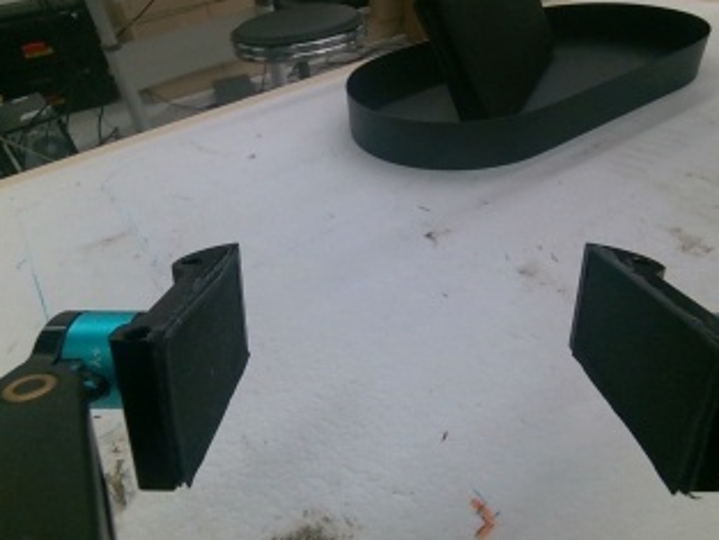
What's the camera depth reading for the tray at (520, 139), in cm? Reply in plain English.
The tray at (520, 139) appears at a camera distance of 28.6cm.
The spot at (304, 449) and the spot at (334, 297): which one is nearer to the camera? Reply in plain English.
Comparing the spot at (304, 449) and the spot at (334, 297), the smaller distance from the camera belongs to the spot at (304, 449).
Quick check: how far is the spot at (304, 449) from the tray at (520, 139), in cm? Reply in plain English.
A straight line from the spot at (304, 449) to the tray at (520, 139) would be 21.2cm long.
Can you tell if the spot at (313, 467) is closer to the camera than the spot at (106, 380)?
No.
